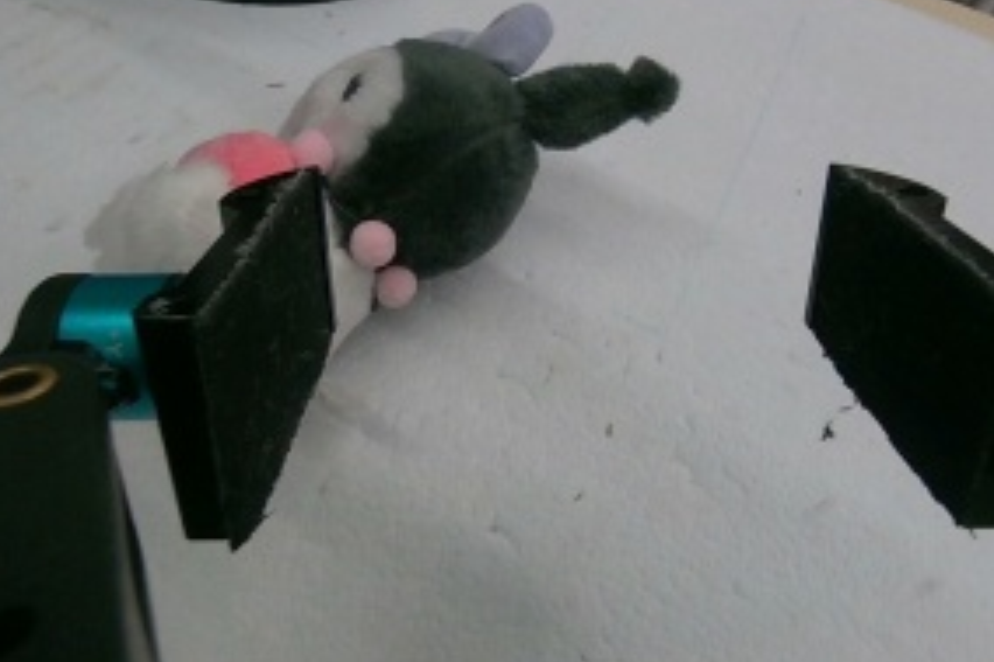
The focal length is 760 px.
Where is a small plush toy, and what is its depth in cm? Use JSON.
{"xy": [421, 124], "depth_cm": 16.1}
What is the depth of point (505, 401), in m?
0.185
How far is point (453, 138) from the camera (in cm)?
16.3
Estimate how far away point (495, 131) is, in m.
0.167
